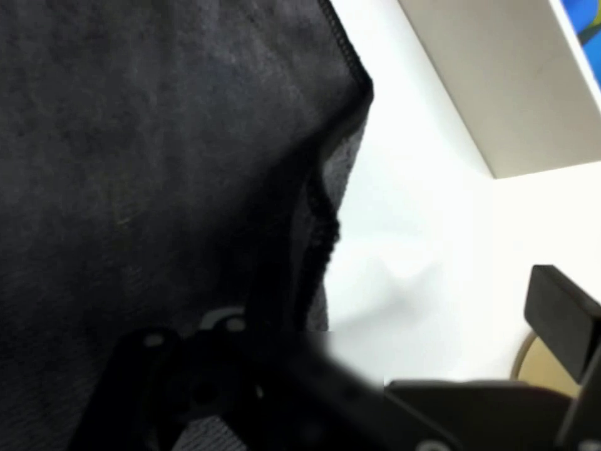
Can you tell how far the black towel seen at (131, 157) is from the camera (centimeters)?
15.1 centimeters or so.
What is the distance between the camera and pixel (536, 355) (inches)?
8.4 inches, roughly.
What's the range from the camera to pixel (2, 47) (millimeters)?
It's roughly 137 millimeters from the lens.
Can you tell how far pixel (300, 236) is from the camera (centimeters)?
Roughly 17.0 centimeters from the viewpoint.
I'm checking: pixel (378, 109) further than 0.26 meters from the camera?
No
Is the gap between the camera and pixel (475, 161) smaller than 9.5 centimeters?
No
